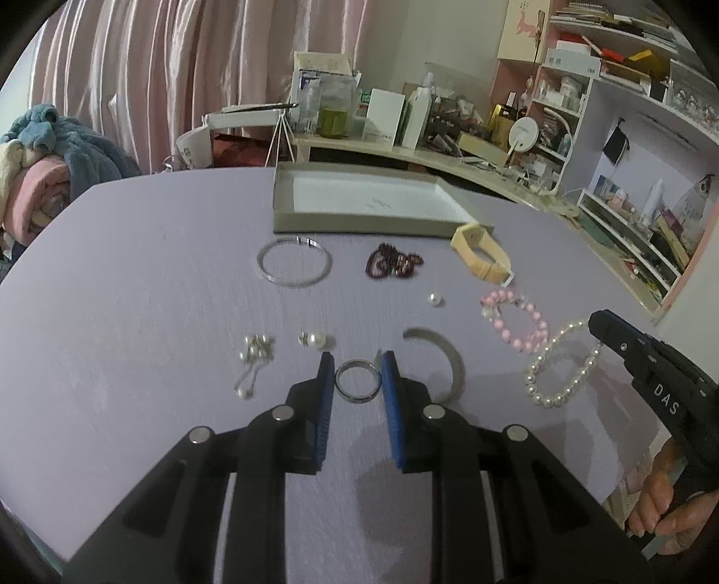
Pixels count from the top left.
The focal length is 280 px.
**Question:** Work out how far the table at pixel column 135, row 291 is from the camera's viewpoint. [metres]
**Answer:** That's 0.192m.

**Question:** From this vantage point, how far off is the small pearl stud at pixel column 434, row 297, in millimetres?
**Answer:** Roughly 242mm.

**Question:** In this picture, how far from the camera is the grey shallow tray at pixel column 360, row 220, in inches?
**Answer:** Maybe 11.8in.

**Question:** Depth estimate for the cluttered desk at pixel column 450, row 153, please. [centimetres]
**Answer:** 91.7cm.

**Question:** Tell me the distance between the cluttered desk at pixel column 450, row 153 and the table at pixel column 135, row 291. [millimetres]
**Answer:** I get 1056mm.

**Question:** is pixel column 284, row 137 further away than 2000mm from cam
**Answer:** No.

